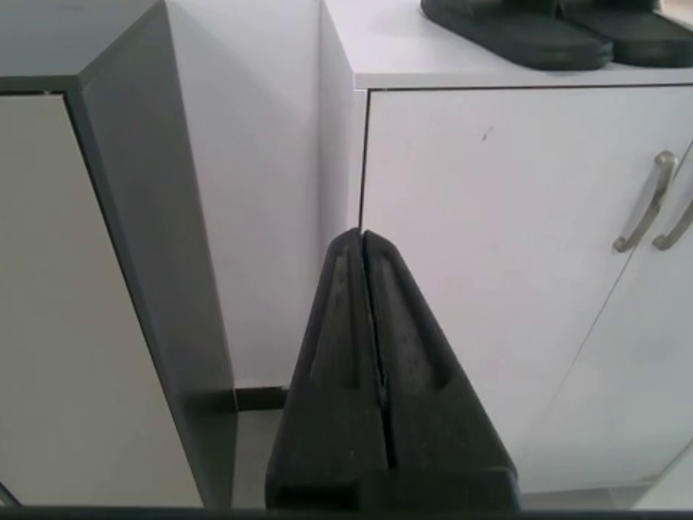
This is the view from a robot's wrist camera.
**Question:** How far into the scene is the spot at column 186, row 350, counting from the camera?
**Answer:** I'd say 24.5 inches.

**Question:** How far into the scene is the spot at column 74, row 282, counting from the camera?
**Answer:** I'd say 17.3 inches.

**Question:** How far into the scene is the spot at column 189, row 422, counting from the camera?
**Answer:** I'd say 24.5 inches.

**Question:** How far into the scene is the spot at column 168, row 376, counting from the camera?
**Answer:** I'd say 21.2 inches.

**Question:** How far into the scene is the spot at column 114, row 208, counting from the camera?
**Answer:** I'd say 16.0 inches.

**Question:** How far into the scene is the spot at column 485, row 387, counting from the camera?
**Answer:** I'd say 24.3 inches.

